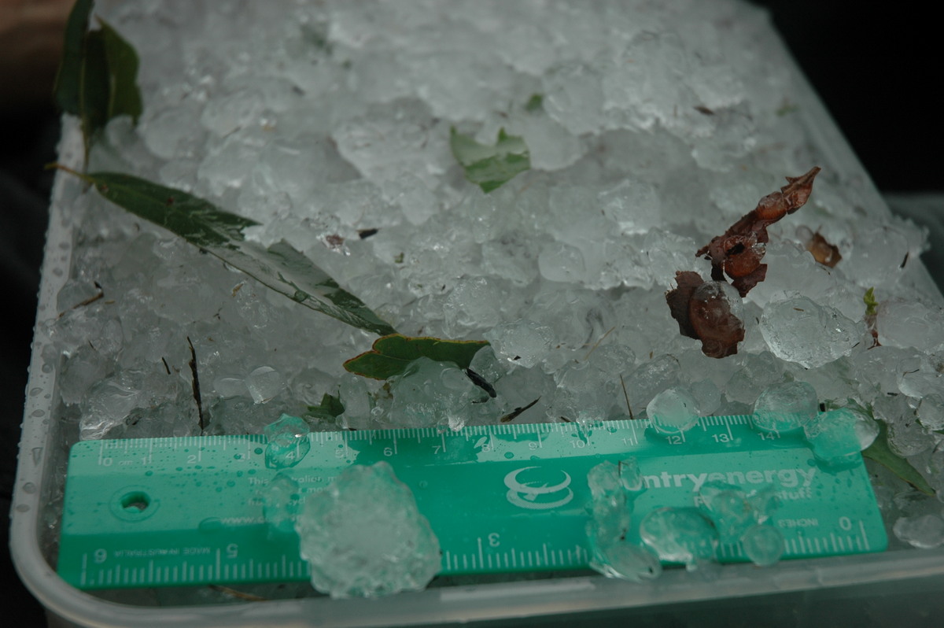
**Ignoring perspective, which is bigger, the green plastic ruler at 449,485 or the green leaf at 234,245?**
the green plastic ruler

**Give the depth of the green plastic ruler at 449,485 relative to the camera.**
about 9.6 inches

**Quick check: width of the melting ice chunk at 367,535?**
about 1.1 inches

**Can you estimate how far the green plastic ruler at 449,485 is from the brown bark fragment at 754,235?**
about 3.6 inches

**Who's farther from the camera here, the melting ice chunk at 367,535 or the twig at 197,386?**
the twig

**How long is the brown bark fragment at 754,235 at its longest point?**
about 1.4 inches

